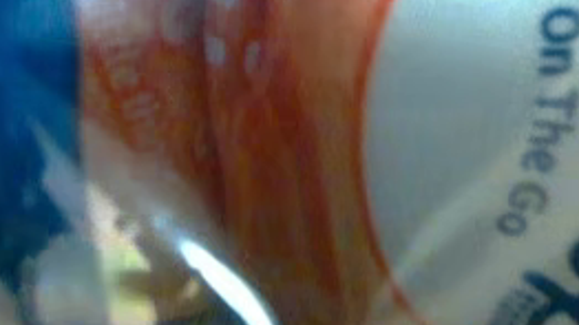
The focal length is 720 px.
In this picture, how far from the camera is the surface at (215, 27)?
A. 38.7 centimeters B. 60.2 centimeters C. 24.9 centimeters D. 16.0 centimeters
D
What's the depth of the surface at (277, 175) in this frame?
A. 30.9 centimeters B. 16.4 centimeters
B
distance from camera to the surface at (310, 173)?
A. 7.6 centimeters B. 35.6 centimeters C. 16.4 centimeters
C
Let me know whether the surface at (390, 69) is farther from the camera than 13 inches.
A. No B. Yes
A
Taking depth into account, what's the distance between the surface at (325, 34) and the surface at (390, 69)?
1.6 centimeters
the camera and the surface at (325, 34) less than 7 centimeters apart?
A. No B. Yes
A
